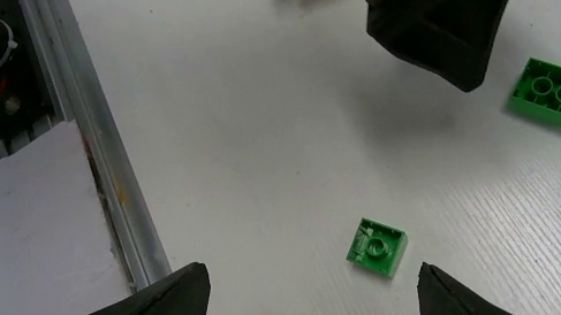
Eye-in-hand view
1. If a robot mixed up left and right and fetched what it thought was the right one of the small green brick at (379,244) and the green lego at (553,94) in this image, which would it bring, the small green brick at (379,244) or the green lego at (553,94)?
the small green brick
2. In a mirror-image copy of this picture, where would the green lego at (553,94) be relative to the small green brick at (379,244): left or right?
left
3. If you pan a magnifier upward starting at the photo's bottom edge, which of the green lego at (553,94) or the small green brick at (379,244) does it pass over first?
the small green brick
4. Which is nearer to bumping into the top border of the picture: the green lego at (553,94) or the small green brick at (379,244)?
the green lego
